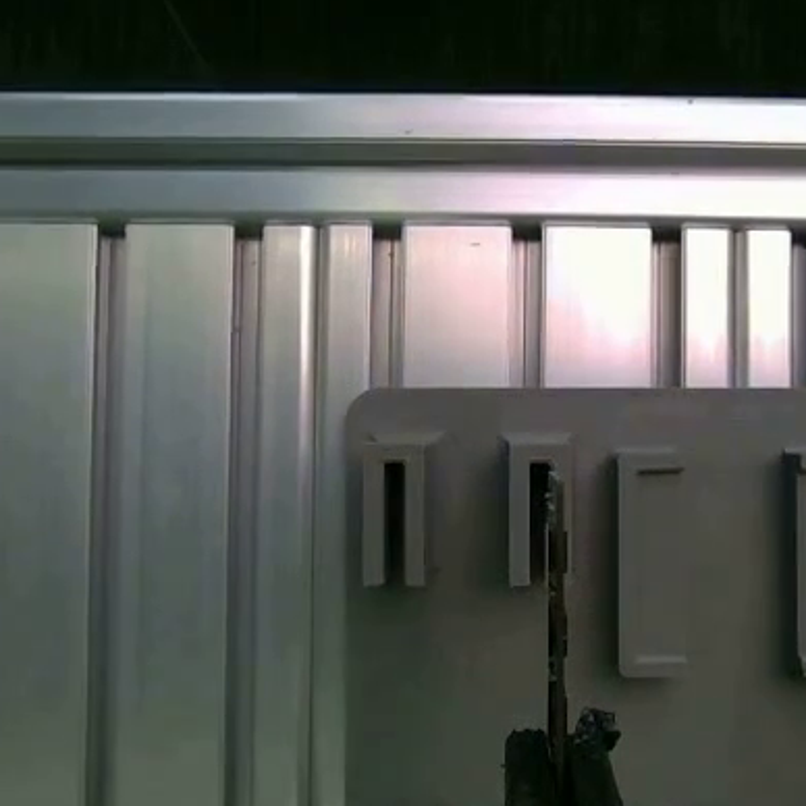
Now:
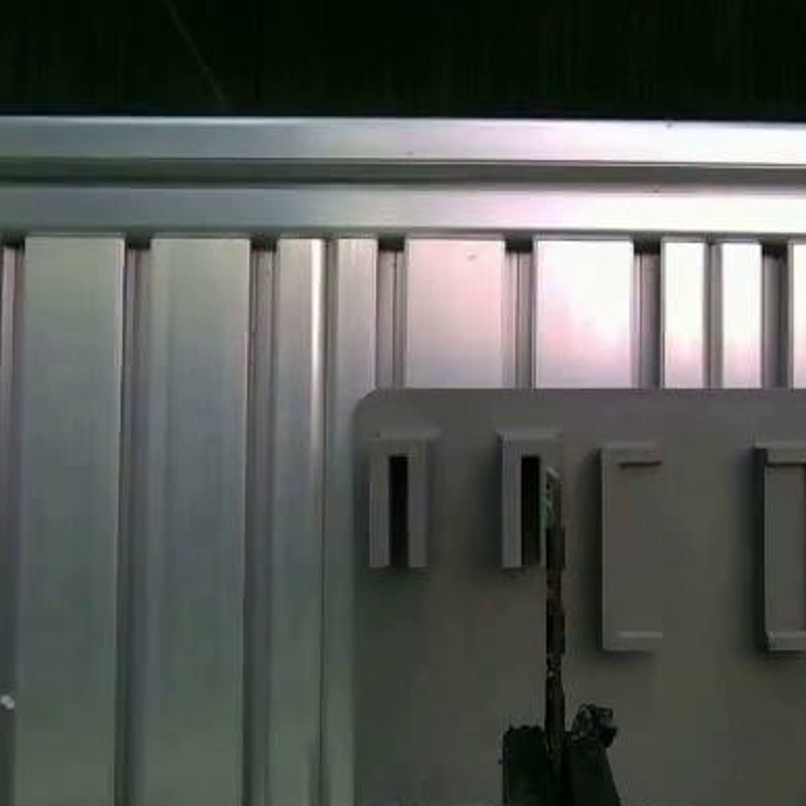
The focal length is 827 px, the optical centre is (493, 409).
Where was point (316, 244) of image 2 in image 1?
[306, 230]
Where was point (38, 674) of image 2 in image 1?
[1, 699]
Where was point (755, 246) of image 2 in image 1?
[784, 233]
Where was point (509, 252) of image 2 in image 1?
[516, 240]
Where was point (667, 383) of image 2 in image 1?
[689, 382]
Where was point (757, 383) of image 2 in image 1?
[786, 382]
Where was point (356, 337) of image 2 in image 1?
[349, 332]
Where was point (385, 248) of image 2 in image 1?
[380, 235]
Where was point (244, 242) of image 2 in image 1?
[227, 228]
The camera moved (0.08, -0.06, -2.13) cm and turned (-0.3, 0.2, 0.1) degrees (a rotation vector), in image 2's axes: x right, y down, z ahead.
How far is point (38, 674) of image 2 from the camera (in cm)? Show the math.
In image 1: (1, 699)
Lens distortion: small
With the camera's turn undone = (1, 699) rotated by (0.3, -0.2, -0.1) degrees = (-2, 696)
Shift in x = -2 − 38 = -40 px
Pixels from centre = -2 − 493 = -495 px
Depth = (focal length × move right − pixels from centre × move ahead) ÷ shift = (827 × 0.08 − (-495) × (-2.13)) ÷ (-40) = (66.16 − 1054.35) ÷ (-40) = -988.19 ÷ (-40) = 24.7 cm
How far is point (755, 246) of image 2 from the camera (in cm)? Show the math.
In image 1: (784, 233)
Lens distortion: small
With the camera's turn undone = (784, 233) rotated by (0.3, -0.2, -0.1) degrees = (781, 228)
Shift in x = 781 − 755 = 26 px
Pixels from centre = 781 − 493 = 288 px
Depth = (focal length × move right − pixels from centre × move ahead) ÷ shift = (827 × 0.08 − 288 × (-2.13)) ÷ 26 = (66.16 − (-613.44)) ÷ 26 = 679.6 ÷ 26 = 26.1 cm
